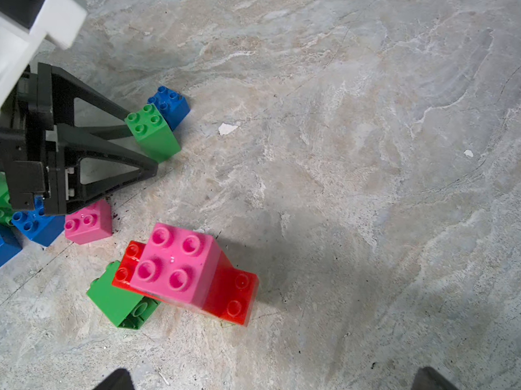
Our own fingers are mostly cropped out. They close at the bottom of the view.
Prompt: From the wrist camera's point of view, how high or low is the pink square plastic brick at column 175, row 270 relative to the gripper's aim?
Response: up by 12 mm

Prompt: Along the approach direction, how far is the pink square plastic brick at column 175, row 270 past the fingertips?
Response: 44 mm

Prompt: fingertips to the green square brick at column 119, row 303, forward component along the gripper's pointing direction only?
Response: 102 mm

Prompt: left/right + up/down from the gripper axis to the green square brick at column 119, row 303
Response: left by 112 mm, down by 58 mm

